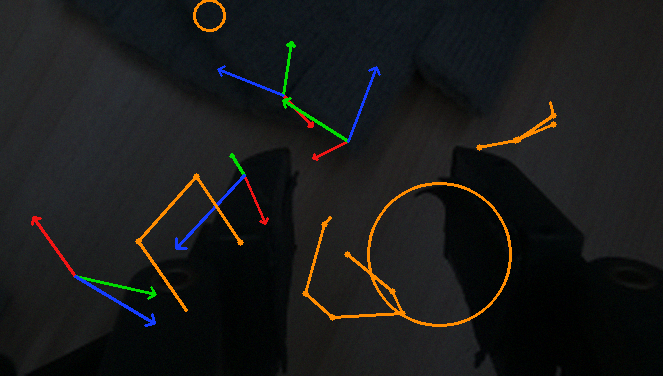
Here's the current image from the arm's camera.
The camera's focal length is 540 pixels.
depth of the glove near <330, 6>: 160 mm
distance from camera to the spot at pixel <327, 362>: 145 mm
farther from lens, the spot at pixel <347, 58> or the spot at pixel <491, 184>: the spot at pixel <347, 58>
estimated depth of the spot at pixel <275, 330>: 83 mm
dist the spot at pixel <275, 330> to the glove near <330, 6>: 109 mm
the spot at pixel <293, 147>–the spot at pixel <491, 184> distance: 81 mm
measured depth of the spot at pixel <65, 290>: 143 mm
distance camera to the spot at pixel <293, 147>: 161 mm
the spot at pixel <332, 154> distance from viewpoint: 161 mm
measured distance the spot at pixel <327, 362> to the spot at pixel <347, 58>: 85 mm
